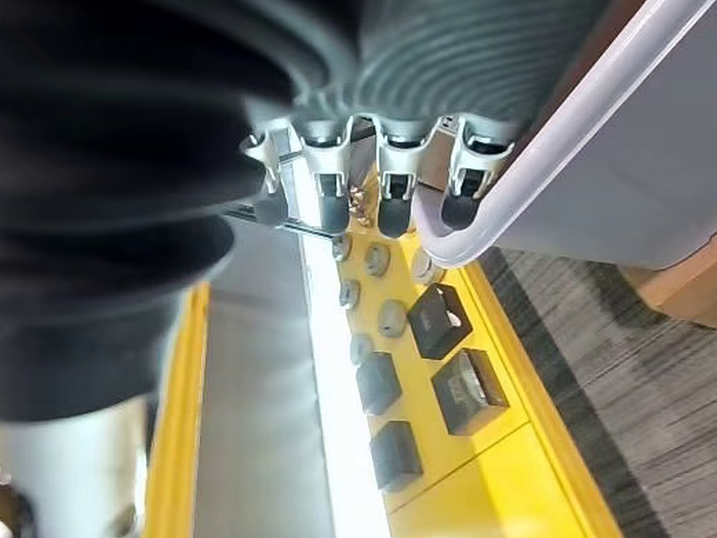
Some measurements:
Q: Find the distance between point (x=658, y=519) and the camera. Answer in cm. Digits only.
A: 63.3
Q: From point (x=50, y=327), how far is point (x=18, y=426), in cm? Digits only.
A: 2.0
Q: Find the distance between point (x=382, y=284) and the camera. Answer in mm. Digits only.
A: 1027
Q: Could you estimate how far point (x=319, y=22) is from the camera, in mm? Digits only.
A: 71
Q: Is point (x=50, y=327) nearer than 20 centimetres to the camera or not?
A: yes
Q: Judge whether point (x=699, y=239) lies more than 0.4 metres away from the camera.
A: yes
